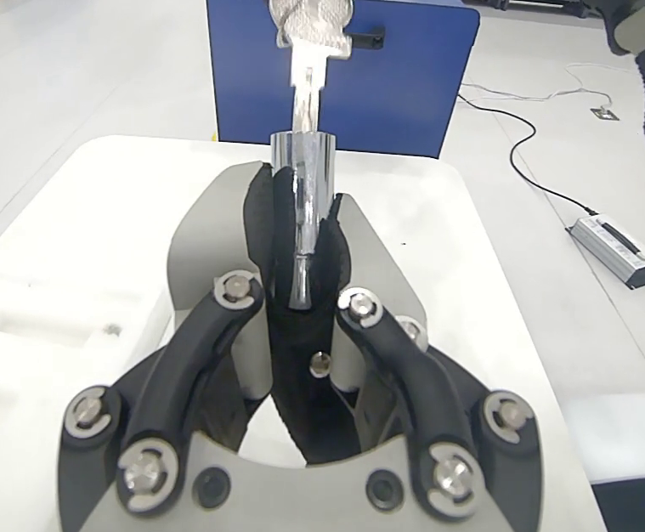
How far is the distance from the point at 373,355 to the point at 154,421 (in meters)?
0.040

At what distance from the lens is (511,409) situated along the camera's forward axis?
0.257 feet

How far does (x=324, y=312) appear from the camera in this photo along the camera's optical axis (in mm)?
111

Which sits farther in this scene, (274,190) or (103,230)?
(103,230)

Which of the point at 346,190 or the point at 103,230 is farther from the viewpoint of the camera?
the point at 346,190

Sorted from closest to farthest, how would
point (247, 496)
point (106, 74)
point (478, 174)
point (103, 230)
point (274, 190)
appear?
point (247, 496) < point (274, 190) < point (103, 230) < point (478, 174) < point (106, 74)

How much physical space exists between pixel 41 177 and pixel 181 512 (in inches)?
70.03

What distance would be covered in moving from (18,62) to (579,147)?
3128 mm

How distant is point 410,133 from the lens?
0.682 metres

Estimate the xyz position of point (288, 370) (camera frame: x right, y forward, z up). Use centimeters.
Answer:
(-0.9, 11.6, -2.8)

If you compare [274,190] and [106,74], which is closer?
[274,190]

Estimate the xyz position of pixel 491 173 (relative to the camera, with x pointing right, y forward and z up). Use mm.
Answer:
(729, 1739, 394)

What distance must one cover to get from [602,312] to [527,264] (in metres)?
0.247

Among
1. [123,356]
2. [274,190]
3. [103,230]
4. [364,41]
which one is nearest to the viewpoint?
[274,190]

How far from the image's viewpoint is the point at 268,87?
63.7 centimetres

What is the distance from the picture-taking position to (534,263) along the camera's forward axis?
138.9cm

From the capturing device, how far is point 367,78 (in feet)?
2.017

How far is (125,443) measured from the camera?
2.54 inches

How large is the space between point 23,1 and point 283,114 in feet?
12.750

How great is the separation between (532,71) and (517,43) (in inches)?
22.48

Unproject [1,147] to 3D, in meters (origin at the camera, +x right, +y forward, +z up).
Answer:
(-1.353, 1.552, 0.485)

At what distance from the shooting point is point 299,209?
0.112 meters

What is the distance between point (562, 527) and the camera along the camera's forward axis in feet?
1.050
